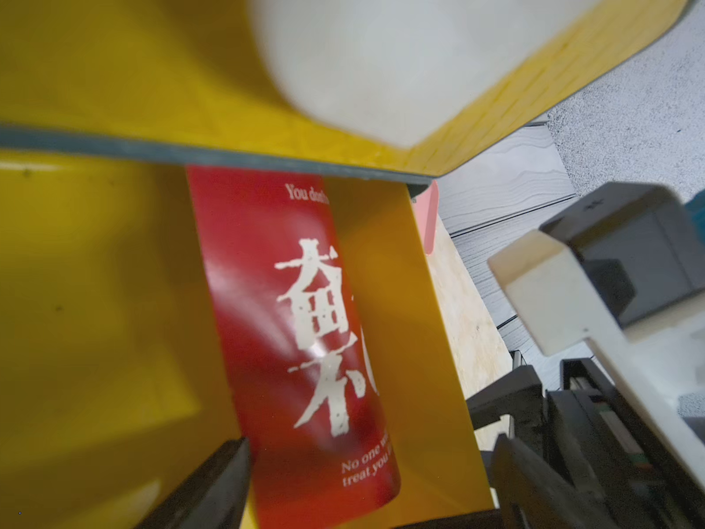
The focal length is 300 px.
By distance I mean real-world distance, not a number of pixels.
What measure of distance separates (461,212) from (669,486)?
0.551m

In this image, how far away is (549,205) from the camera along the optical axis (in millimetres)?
523

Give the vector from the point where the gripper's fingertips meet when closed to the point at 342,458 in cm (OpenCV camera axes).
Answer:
(-0.7, 0.4, 0.1)

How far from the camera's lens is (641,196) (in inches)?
2.80

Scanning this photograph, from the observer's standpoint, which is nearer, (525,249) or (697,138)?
(525,249)

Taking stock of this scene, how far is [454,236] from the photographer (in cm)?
62.1

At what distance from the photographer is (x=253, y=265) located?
90 millimetres

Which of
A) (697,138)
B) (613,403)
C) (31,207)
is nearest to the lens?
(31,207)

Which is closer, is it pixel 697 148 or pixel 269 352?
pixel 269 352

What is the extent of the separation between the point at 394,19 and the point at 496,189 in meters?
0.583

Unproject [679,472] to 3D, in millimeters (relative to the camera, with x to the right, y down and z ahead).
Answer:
(101, 60, 84)

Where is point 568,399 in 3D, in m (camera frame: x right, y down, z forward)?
(0.094, 0.055, 0.123)

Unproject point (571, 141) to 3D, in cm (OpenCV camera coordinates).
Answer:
(35.7, -18.7, 47.9)

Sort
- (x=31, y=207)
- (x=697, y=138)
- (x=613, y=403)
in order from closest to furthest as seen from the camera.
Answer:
(x=31, y=207)
(x=613, y=403)
(x=697, y=138)

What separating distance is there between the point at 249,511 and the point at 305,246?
3.24 inches

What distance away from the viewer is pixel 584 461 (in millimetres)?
99

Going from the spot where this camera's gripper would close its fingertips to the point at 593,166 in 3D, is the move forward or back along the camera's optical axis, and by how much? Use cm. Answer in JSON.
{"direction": "forward", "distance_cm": 38.4}

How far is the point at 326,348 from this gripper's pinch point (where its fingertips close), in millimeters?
32

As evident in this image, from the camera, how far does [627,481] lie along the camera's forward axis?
8.7 cm

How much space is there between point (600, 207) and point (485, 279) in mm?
588

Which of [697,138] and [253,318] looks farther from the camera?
[697,138]

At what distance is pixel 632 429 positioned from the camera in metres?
0.100

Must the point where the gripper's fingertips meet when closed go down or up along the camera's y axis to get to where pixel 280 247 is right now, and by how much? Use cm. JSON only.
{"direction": "up", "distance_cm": 6.0}

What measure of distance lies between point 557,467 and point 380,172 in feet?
0.456

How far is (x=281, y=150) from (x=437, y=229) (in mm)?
499

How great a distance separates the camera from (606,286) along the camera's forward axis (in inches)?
2.84

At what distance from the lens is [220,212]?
0.089 meters
